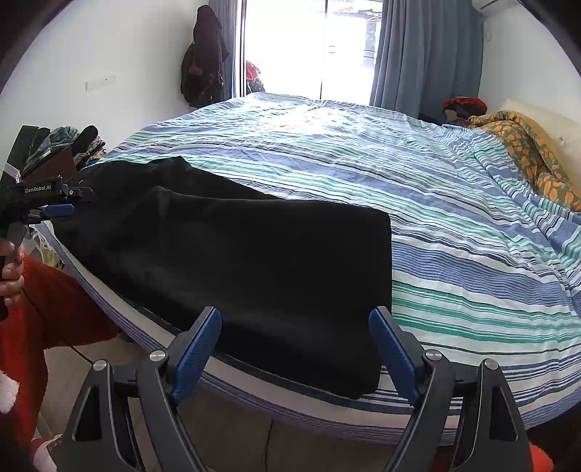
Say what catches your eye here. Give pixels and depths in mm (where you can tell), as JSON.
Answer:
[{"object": "striped sheet", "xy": [453, 225], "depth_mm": 281}, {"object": "orange-patterned blanket", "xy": [527, 156]}]

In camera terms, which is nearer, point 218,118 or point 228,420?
point 228,420

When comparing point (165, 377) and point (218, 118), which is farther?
point (218, 118)

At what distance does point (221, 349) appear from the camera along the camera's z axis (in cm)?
15.3

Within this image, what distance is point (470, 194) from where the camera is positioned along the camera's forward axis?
371 mm

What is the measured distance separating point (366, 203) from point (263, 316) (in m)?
0.226

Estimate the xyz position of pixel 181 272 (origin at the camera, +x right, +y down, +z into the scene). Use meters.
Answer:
(-0.097, 0.021, 0.179)

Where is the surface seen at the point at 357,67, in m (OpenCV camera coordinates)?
(0.741, -2.036, 1.826)

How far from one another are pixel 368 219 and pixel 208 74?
8.551 ft

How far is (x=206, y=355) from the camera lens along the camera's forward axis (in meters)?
0.088

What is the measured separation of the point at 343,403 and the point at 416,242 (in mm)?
202

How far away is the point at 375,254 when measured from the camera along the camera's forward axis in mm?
174

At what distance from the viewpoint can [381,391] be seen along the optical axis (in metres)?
0.126

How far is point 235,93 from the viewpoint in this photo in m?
2.363

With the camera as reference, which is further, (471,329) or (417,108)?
(417,108)

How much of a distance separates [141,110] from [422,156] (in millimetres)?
2452

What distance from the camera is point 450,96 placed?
150.8 centimetres

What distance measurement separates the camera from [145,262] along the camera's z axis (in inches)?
7.32
